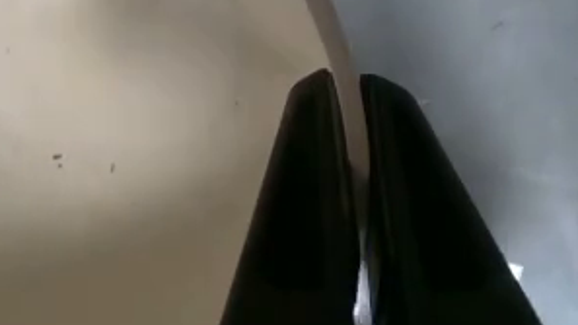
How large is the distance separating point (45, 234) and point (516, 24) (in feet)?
1.68

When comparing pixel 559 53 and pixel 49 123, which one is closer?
pixel 49 123

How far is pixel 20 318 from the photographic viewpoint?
0.17 metres

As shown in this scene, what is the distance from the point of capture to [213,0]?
157 mm

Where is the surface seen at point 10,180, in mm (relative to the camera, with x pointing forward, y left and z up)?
(179, 76, -5)

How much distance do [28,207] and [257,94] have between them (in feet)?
0.24

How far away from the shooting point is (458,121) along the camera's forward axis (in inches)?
24.09

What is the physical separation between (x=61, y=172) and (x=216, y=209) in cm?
4.8

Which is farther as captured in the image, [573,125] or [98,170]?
[573,125]

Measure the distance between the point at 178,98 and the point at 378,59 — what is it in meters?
0.46

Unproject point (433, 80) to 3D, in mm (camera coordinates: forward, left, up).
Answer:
(606, -138, 79)

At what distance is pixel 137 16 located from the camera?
0.17 metres

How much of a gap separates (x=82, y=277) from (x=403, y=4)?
484 mm

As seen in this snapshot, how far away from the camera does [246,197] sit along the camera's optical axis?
0.16 metres

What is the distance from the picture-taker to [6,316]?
16.8 centimetres

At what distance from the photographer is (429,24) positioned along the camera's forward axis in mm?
593

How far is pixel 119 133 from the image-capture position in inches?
6.97

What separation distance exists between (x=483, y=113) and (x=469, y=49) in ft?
0.21

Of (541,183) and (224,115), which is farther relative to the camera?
(541,183)

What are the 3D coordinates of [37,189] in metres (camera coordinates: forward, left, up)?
(0.179, 0.069, -0.007)

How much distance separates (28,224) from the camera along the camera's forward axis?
0.581 feet
